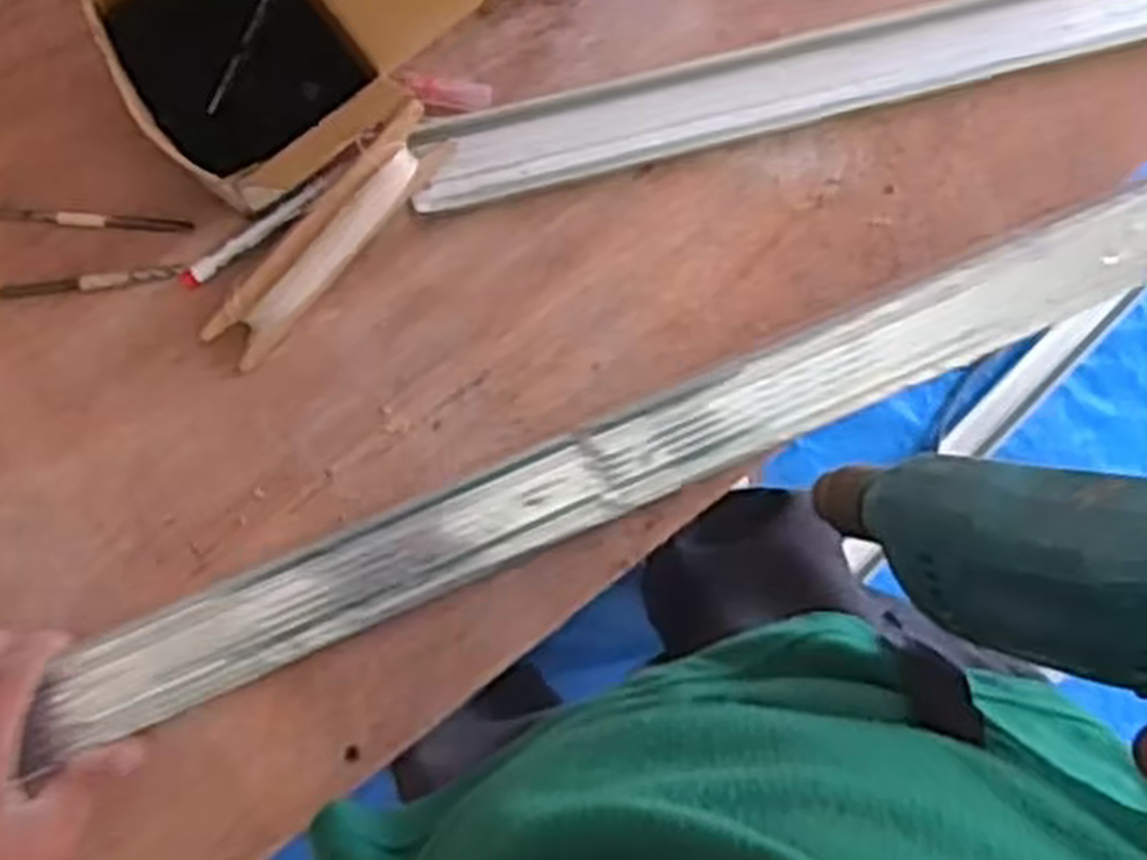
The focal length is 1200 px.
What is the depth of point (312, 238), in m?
0.621
